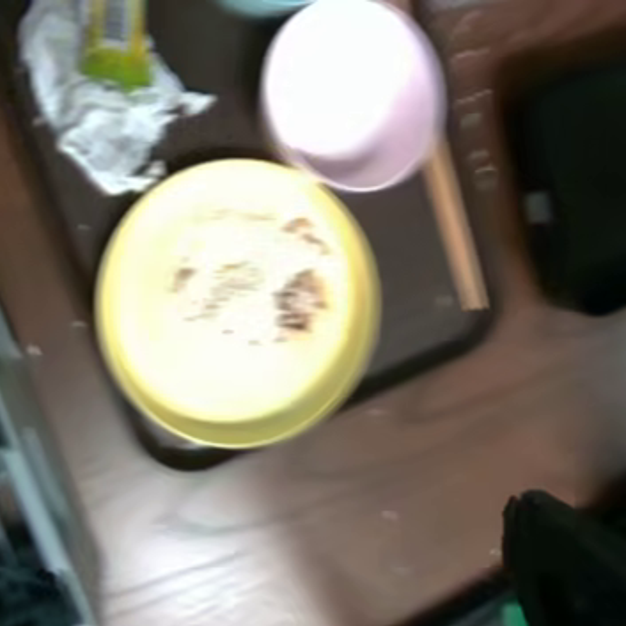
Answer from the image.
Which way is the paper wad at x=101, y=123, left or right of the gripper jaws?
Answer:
left
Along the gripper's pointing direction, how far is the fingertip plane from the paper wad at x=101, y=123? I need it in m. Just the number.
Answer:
0.28
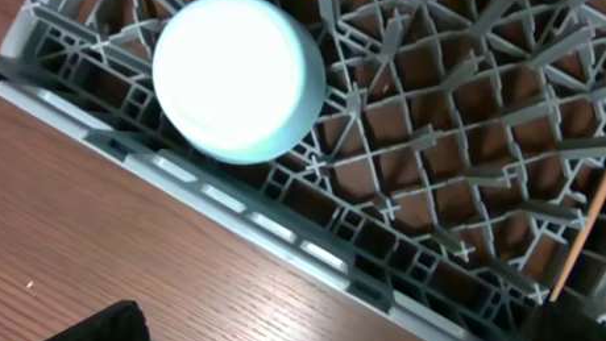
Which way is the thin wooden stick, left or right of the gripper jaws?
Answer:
right
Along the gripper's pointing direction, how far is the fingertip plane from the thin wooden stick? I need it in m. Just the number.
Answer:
0.22
